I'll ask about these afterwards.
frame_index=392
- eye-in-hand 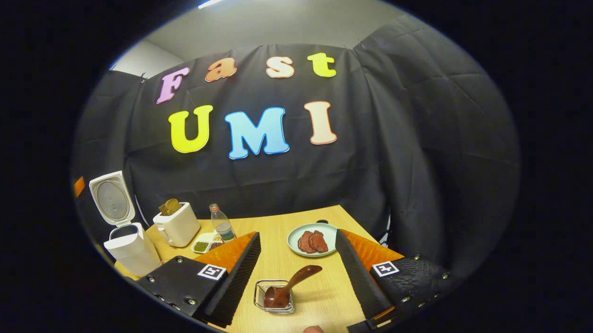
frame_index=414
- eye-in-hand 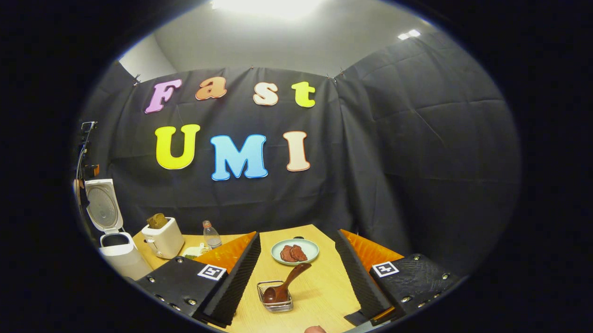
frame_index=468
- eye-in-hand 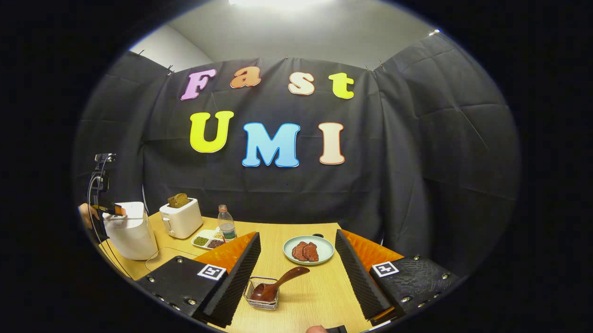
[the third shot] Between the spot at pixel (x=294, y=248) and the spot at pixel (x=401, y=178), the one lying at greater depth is the spot at pixel (x=401, y=178).
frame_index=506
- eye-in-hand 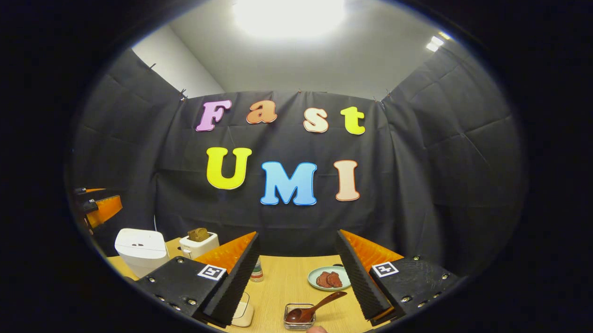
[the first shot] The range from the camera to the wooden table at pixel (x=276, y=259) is 0.409m.
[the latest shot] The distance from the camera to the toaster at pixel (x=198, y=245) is 0.464m.
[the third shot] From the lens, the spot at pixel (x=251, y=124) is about 0.903m away.
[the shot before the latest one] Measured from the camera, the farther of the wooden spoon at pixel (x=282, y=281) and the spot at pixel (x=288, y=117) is the spot at pixel (x=288, y=117).
